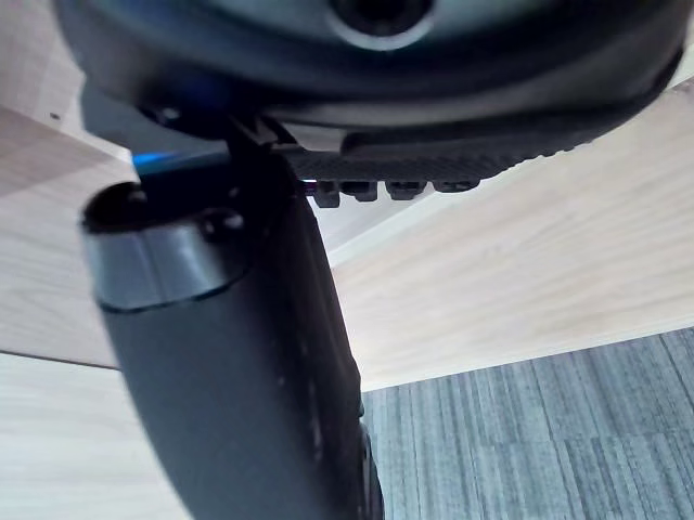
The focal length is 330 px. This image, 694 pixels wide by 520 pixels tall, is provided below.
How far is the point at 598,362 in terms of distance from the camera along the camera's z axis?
0.421 m

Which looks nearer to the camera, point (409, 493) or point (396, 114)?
point (396, 114)

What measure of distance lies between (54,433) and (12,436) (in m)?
0.042

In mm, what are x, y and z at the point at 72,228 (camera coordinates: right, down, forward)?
(-424, -57, 484)

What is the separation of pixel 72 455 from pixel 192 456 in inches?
20.59

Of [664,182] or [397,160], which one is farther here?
[664,182]

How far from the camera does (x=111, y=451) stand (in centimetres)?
43.2

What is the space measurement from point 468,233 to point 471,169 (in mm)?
505

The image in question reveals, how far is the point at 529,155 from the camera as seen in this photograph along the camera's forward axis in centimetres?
6.5

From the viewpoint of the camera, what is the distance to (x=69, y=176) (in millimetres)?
502

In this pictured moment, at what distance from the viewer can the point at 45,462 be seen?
1.253ft

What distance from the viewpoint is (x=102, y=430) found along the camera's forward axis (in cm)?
43.0

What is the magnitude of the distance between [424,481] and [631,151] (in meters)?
0.565

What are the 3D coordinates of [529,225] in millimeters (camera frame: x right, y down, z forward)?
(260, -59, 479)

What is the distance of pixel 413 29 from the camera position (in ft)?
0.135

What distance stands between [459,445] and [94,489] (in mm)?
509

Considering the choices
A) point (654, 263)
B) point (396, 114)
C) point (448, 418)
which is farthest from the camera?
point (448, 418)

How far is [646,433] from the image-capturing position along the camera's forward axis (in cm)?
36.5

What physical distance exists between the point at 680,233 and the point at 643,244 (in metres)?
0.035

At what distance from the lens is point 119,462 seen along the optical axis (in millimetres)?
436

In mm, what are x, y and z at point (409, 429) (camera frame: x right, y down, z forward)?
(98, 292, 577)

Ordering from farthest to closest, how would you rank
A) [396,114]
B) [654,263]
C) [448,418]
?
[448,418] → [654,263] → [396,114]

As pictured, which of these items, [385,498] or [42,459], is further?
[385,498]
